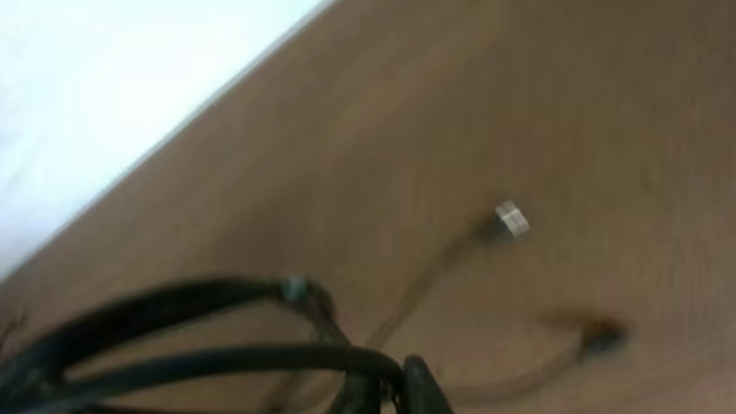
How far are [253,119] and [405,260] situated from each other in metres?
0.225

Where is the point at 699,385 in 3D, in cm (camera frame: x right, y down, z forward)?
(17.6, 9.5, 24.3)

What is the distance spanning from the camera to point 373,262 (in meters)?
0.366

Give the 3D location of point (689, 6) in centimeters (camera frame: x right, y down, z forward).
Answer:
(20.5, -12.8, 29.0)

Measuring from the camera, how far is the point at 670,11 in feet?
0.970

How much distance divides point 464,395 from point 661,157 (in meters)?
0.192

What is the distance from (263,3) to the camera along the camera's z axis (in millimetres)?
442

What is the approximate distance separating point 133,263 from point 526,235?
1.339 ft

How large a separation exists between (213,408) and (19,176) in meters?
0.323

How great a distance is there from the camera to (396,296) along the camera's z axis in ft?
1.145

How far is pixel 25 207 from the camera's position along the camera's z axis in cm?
55.8

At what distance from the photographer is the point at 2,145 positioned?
1.562 feet

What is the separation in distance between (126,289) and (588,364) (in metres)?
0.451

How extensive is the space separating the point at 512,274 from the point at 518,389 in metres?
0.071

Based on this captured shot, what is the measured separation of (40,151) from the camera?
498 mm

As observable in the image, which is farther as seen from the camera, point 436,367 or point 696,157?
point 436,367

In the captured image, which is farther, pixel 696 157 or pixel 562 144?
pixel 562 144

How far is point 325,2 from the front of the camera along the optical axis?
0.460 m

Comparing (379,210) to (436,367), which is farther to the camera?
(379,210)

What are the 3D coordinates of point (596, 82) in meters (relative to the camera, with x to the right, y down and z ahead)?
(0.153, -0.083, 0.310)

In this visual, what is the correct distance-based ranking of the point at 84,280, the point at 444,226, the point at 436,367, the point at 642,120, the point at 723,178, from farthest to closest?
the point at 84,280, the point at 444,226, the point at 436,367, the point at 642,120, the point at 723,178

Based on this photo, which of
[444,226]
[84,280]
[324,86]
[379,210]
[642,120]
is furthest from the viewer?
[84,280]

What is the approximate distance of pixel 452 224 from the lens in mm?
340
